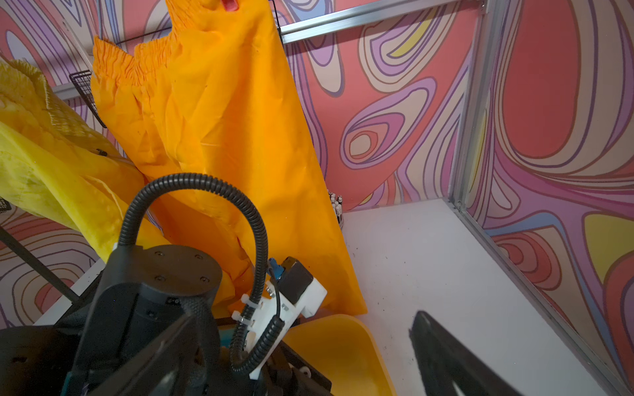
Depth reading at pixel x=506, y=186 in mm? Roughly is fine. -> 464
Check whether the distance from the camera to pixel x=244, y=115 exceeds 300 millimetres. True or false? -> false
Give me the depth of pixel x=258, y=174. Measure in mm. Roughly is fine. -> 264
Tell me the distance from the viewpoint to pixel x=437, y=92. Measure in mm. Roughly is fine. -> 539
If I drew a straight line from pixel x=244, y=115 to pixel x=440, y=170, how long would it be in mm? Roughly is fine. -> 603
